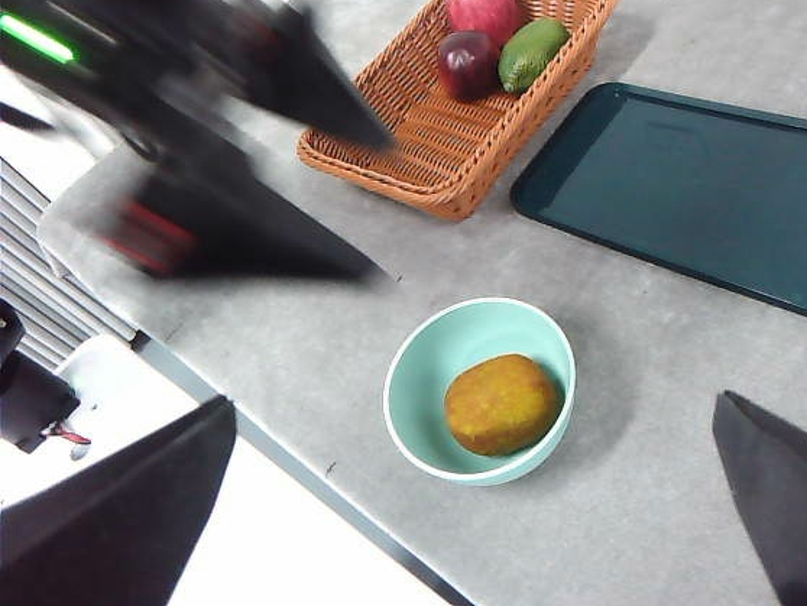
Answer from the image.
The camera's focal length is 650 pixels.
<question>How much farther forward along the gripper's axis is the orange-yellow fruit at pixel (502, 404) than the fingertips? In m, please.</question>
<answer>Along the gripper's pointing direction, the orange-yellow fruit at pixel (502, 404) lies ahead of the fingertips by 0.226 m.</answer>
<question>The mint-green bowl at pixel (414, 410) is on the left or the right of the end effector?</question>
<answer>To reach the mint-green bowl at pixel (414, 410), the hand has to go left.</answer>
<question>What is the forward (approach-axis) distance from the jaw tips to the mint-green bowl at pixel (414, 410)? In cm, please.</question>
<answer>The axial distance from the jaws to the mint-green bowl at pixel (414, 410) is 24.8 cm.</answer>
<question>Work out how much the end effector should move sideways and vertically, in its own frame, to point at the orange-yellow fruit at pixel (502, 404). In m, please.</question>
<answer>In the gripper's frame, pointing the fingers straight at the orange-yellow fruit at pixel (502, 404) calls for a shift of 0.016 m right and 0.150 m down.</answer>
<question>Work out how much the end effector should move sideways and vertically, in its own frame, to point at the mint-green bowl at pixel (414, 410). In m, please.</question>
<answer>In the gripper's frame, pointing the fingers straight at the mint-green bowl at pixel (414, 410) calls for a shift of 0.039 m left and 0.169 m down.</answer>
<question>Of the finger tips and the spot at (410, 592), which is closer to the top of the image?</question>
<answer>The finger tips are closer to the top edge than the spot at (410, 592).</answer>
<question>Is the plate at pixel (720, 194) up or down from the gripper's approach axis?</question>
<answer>In the tool frame, the vertical direction toward the plate at pixel (720, 194) is down.</answer>
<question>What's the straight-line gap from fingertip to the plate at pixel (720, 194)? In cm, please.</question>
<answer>The plate at pixel (720, 194) is located 41.2 cm from the end effector's fingertips.</answer>
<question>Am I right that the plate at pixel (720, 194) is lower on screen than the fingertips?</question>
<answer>No.</answer>
